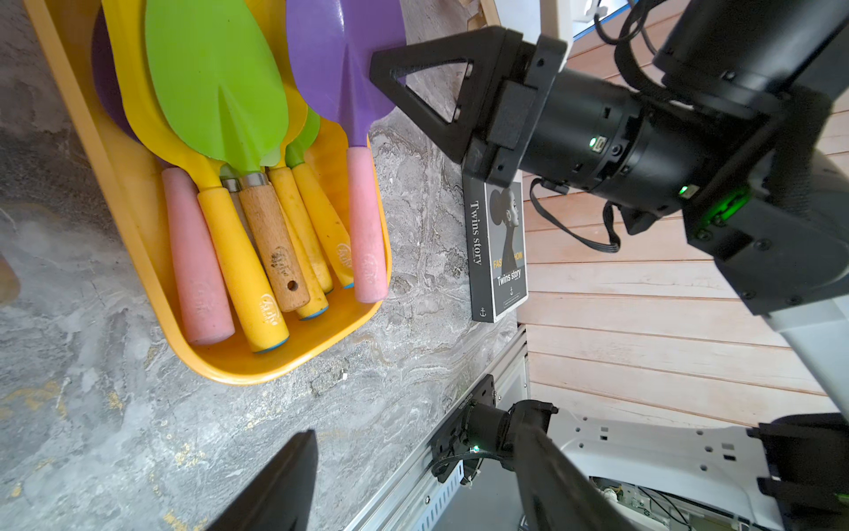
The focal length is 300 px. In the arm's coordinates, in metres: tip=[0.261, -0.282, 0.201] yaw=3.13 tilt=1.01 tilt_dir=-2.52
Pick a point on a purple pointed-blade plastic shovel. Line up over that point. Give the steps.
Purple pointed-blade plastic shovel: pixel (337, 32)
Spot straight below the gripper: (249, 374)
Gap right in the image ≈ 0.021 m
Gap up in the image ≈ 0.178 m
Image right, in the arm's axes = (cos(yaw), sin(yaw)) = (cos(3.13), sin(3.13)) = (-1.000, 0.012)
Image up, in the arm's axes = (-sin(yaw), cos(yaw)) = (-0.012, -1.000)
Move = gap right × image right + gap up × image up = 0.021 × (-1.000, 0.012) + 0.178 × (-0.012, -1.000) = (-0.023, -0.178) m
Target = tip + move = (0.261, -0.282) + (-0.023, -0.178) = (0.238, -0.460) m
Distance to move = √((-0.023)² + (-0.178)²) = 0.179 m
Lined up before the move (within 0.02 m)? 0.179 ≥ 0.02, so no
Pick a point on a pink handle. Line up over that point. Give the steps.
Pink handle: pixel (204, 306)
Spot straight below the gripper: (249, 374)
Gap right in the image ≈ -0.015 m
Gap up in the image ≈ 0.036 m
Image right, in the arm's axes = (cos(yaw), sin(yaw)) = (cos(3.13), sin(3.13)) = (-1.000, 0.012)
Image up, in the arm's axes = (-sin(yaw), cos(yaw)) = (-0.012, -1.000)
Move = gap right × image right + gap up × image up = -0.015 × (-1.000, 0.012) + 0.036 × (-0.012, -1.000) = (0.015, -0.036) m
Target = tip + move = (0.261, -0.282) + (0.015, -0.036) = (0.276, -0.318) m
Distance to move = √(0.015² + (-0.036)²) = 0.039 m
Lined up before the move (within 0.02 m)? 0.039 ≥ 0.02, so no
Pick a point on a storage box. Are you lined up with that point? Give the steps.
Storage box: pixel (125, 164)
Spot straight below the gripper: (249, 374)
Gap right in the image ≈ -0.047 m
Gap up in the image ≈ 0.112 m
Image right, in the arm's axes = (cos(yaw), sin(yaw)) = (cos(3.13), sin(3.13)) = (-1.000, 0.012)
Image up, in the arm's axes = (-sin(yaw), cos(yaw)) = (-0.012, -1.000)
Move = gap right × image right + gap up × image up = -0.047 × (-1.000, 0.012) + 0.112 × (-0.012, -1.000) = (0.046, -0.113) m
Target = tip + move = (0.261, -0.282) + (0.046, -0.113) = (0.307, -0.395) m
Distance to move = √(0.046² + (-0.113)²) = 0.122 m
Lined up (within 0.02 m)? 0.122 ≥ 0.02, so no
